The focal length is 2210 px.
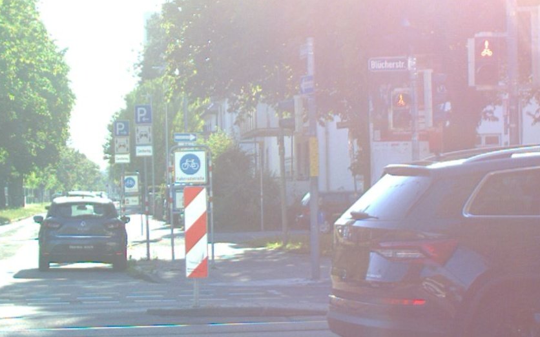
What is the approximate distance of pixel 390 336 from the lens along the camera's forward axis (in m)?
14.1

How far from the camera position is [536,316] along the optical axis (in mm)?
14266

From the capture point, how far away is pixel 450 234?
14.3m

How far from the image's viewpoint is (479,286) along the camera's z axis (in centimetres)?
1424

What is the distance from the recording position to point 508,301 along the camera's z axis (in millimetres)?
14496

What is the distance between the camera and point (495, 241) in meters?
14.3

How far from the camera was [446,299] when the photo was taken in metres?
14.4
